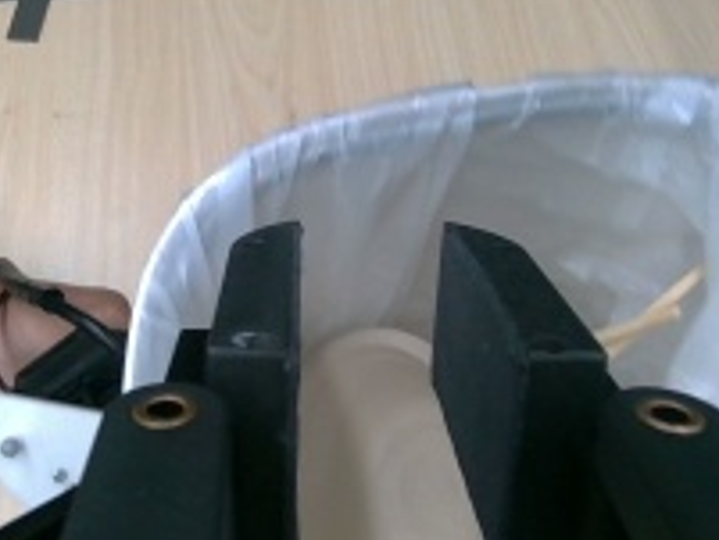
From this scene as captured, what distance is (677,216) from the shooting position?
247 mm

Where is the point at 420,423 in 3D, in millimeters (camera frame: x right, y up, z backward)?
(27, -72, -372)

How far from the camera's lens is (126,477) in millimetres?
60

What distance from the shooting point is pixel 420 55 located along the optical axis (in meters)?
0.53

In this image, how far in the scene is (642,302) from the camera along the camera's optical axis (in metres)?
0.30

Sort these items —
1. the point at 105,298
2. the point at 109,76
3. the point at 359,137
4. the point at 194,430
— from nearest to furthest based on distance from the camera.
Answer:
the point at 194,430 < the point at 359,137 < the point at 105,298 < the point at 109,76

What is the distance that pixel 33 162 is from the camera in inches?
18.54

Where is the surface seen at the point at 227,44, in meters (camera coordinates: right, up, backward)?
(-0.090, 0.153, -0.517)

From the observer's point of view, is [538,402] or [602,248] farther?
[602,248]

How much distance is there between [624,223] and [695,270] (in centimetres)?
3.1

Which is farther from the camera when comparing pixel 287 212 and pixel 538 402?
pixel 287 212

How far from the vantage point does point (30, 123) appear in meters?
0.48

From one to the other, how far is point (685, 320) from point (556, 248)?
0.06 meters

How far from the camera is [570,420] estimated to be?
7.7 cm

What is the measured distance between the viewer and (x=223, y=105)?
499 mm

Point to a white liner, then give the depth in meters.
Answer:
(642, 159), 0.236 meters

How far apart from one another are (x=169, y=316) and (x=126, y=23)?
1.278 feet

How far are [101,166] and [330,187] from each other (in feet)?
0.97
